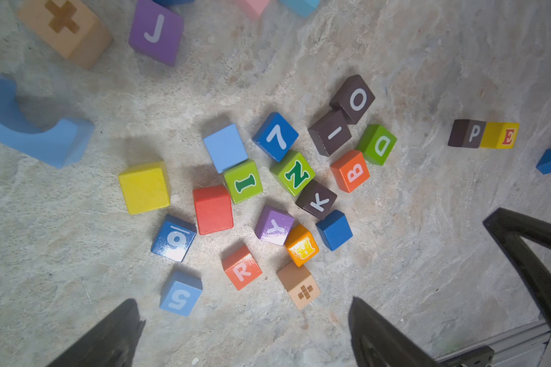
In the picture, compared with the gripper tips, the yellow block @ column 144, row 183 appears higher.
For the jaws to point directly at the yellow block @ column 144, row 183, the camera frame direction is up.
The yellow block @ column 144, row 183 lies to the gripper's left.
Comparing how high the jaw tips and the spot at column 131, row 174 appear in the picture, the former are lower.
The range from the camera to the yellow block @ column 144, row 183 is 15.4 centimeters.
